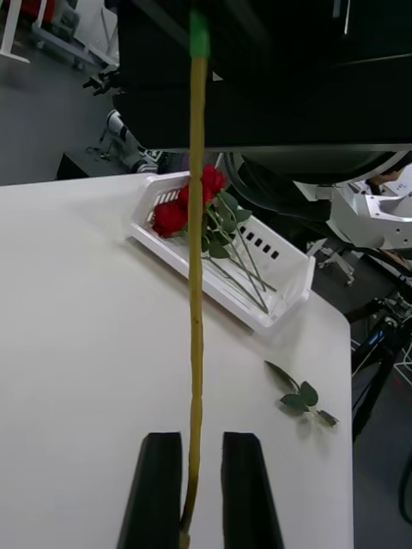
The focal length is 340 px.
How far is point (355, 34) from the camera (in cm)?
8.0
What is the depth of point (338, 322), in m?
0.89
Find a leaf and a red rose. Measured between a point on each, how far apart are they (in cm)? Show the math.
Leaf: pixel (308, 393), depth ~ 56.6 cm
Red rose: pixel (169, 218), depth ~ 68.7 cm
Difference across the image ~ 40.1 cm
Depth difference = 68.7 - 56.6 = 12.1 cm
Total distance = sqrt(difference across the image**2 + depth difference**2) = sqrt(40.1**2 + 12.1**2) = 41.9 cm
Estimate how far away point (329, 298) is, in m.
3.24
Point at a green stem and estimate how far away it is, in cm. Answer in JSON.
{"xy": [219, 197], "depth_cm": 76.7}
